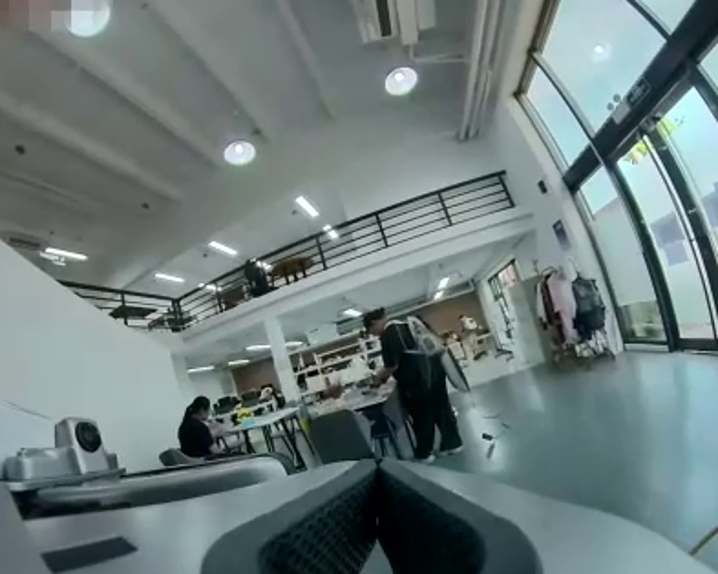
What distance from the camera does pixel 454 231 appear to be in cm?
461.0

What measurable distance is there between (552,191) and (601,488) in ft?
12.81

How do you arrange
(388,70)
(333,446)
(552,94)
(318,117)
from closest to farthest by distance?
(333,446) → (552,94) → (388,70) → (318,117)

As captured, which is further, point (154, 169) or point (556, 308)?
point (154, 169)

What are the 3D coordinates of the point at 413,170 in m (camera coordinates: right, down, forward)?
(1.050, -2.302, 5.252)

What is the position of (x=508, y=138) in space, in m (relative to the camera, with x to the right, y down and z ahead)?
(2.495, -2.615, 4.134)

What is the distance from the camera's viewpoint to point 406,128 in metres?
5.30

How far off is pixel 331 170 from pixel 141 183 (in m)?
4.13

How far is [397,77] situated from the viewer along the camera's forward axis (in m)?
3.71

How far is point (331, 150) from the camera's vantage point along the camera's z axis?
5.58m

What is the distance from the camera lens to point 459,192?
4.93 metres

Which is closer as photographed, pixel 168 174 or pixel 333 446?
pixel 333 446

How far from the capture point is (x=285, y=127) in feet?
17.25

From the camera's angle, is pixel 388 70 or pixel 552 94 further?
pixel 388 70

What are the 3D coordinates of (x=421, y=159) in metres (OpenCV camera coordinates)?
(1.201, -2.549, 5.256)

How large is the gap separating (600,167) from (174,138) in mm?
6916

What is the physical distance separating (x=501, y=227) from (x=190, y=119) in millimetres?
5900

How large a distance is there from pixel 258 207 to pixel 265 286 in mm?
1803

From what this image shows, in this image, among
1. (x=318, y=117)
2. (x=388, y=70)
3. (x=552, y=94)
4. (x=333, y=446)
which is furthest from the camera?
(x=318, y=117)

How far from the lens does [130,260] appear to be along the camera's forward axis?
255.35 inches

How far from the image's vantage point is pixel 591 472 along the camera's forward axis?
1094mm

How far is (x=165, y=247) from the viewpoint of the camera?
6322 mm

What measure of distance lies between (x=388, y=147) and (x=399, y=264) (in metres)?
2.54
